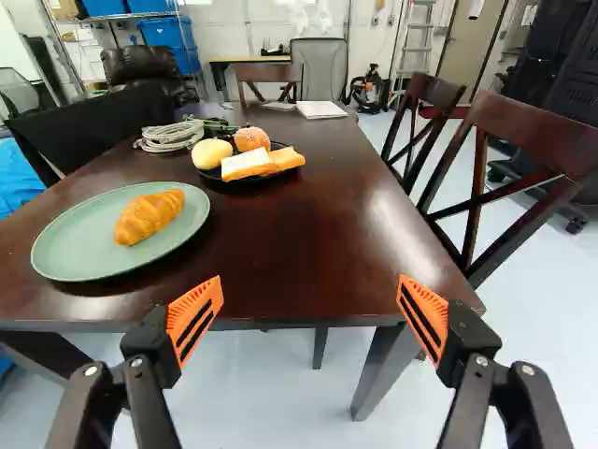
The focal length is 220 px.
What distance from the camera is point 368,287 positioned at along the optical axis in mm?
283

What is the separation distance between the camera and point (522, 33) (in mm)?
3785

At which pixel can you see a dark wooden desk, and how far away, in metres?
[308,243], 0.345 metres

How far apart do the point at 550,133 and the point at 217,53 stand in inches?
161.59

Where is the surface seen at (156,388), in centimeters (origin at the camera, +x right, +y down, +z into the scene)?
(-6.4, 6.5, 9.2)

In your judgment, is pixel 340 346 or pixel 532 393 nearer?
pixel 532 393

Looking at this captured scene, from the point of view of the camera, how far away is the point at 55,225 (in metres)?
0.35

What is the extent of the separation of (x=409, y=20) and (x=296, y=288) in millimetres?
5252

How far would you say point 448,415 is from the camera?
85 mm

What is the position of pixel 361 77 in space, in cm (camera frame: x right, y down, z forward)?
(97.9, -288.7, 396.9)

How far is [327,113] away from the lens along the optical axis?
2.994ft

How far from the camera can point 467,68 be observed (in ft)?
13.78

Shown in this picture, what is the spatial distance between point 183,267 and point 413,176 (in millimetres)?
870

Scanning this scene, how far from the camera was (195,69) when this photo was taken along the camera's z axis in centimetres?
298.8

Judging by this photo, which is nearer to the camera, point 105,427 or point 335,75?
point 105,427

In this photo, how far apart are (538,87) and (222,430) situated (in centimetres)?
319.3

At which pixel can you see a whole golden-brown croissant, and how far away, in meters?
(150, 218), 0.339 meters

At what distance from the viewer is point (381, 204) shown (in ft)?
1.41

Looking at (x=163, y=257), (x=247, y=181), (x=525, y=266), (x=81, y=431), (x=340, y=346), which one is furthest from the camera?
(x=525, y=266)
